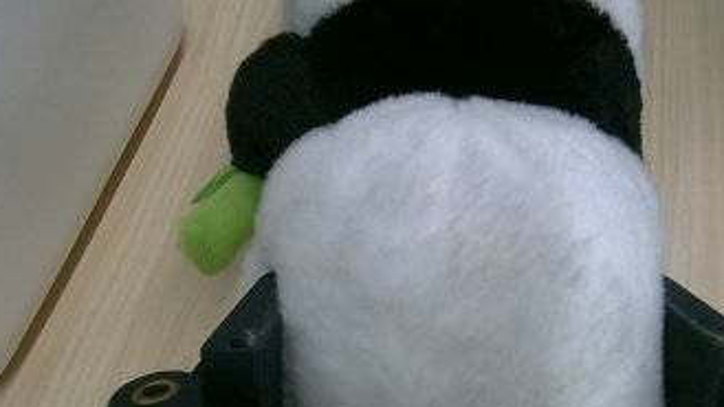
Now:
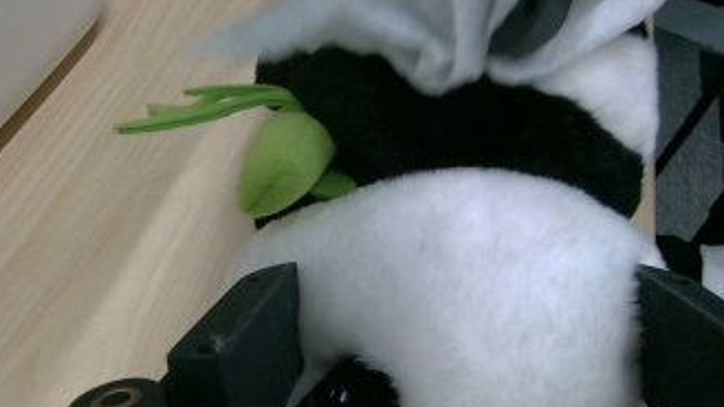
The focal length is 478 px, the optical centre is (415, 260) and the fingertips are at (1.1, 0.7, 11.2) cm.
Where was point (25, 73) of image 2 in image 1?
[132, 104]
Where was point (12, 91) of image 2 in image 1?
[124, 122]
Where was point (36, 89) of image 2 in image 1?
[142, 115]
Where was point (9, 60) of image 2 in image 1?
[119, 94]
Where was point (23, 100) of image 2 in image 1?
[133, 127]
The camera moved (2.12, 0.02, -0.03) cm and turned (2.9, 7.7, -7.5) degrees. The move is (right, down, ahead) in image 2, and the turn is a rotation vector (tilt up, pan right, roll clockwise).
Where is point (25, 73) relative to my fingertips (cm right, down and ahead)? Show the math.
Match in image 1: (132, 104)
Lens distortion: small
Without the rotation = (132, 104) rotated by (-2.9, -7.7, 7.5) degrees = (68, 75)
Disparity in x = 68 - 25 = 43 px
Pixels from centre = 68 - 415 = -347 px
Depth = (focal length * move right - pixels from centre * move ahead) / disparity = (478 * 2.12 - (-347) * (-0.03)) / 43 = (1013.36 - 10.41) / 43 = 1002.95 / 43 = 23.3 cm
Right of the camera ~ -19.2 cm
Down from the camera ~ -9.2 cm
Offset = (right, down, depth) - fingertips = (-19.2, -9.2, 23.3) - (1.1, 0.7, 11.2) = (-20.3, -9.9, 12.1) cm
Is that point where the fingertips would close? no
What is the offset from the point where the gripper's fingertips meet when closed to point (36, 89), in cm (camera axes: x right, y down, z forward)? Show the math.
Match in image 1: (142, 115)
Lens distortion: small
Without the rotation = (142, 115) rotated by (-2.9, -7.7, 7.5) degrees = (77, 88)
Disparity in x = 77 - 36 = 41 px
Pixels from centre = 77 - 415 = -338 px
Depth = (focal length * move right - pixels from centre * move ahead) / disparity = (478 * 2.12 - (-338) * (-0.03)) / 41 = (1013.36 - 10.14) / 41 = 1003.22 / 41 = 24.5 cm
Right of the camera ~ -19.7 cm
Down from the camera ~ -8.9 cm
Offset = (right, down, depth) - fingertips = (-19.7, -8.9, 24.5) - (1.1, 0.7, 11.2) = (-20.8, -9.6, 13.3) cm
Is that point where the fingertips would close? no
